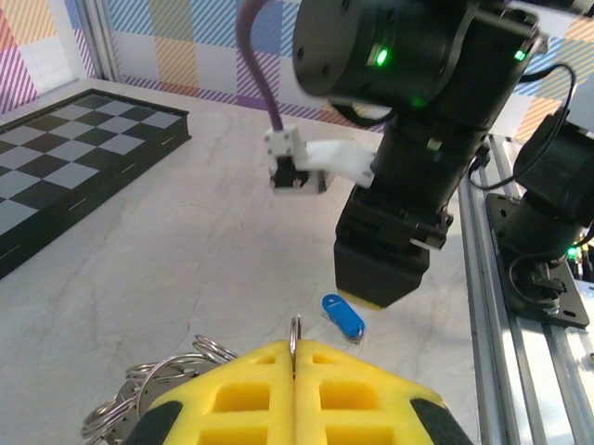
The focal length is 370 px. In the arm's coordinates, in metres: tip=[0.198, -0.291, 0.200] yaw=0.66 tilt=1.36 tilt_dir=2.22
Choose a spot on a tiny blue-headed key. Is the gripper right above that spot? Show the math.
Tiny blue-headed key: pixel (341, 314)
Going straight down, the gripper lands: below the picture
Offset right in the picture ≈ 0.053 m
Offset up in the picture ≈ 0.154 m
Picture right, in the arm's axes = (cos(yaw), sin(yaw)) = (cos(0.66), sin(0.66)) = (0.790, 0.613)
Picture up, in the arm's axes = (-sin(yaw), cos(yaw)) = (-0.613, 0.790)
Move = offset right · picture right + offset up · picture up = 0.053 · (0.790, 0.613) + 0.154 · (-0.613, 0.790) = (-0.053, 0.154) m
Goal = tip + move = (0.198, -0.291) + (-0.053, 0.154) = (0.145, -0.137) m
Distance to move = √((-0.053)² + 0.154²) = 0.163 m
Lined up (within 0.02 m)? 0.163 ≥ 0.02, so no
